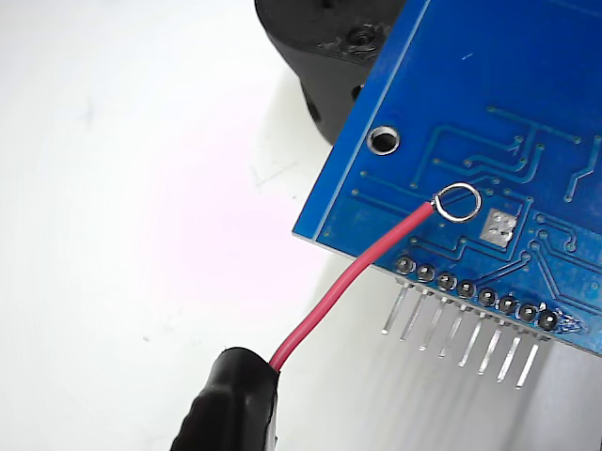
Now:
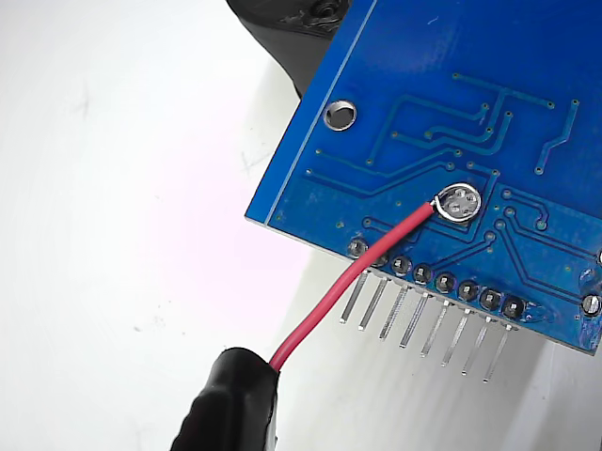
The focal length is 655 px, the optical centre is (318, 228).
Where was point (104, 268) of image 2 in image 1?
[106, 280]
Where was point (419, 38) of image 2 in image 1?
[457, 72]
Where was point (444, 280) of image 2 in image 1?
[487, 295]
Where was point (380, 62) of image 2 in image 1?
[420, 92]
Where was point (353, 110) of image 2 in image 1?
[394, 136]
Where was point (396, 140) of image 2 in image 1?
[438, 166]
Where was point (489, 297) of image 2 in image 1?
[528, 310]
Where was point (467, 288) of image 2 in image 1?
[508, 303]
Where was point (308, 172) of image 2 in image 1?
[354, 192]
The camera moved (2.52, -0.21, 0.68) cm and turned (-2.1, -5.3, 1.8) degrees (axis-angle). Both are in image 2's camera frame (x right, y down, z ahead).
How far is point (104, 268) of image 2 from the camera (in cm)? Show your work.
Same point in image 1: (106, 280)
Lens distortion: too large to triangulate
Depth by eye ≈ 25.5 cm
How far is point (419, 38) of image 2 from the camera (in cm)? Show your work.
Same point in image 1: (457, 72)
Lens distortion: too large to triangulate
Depth by eye ≈ 15.1 cm
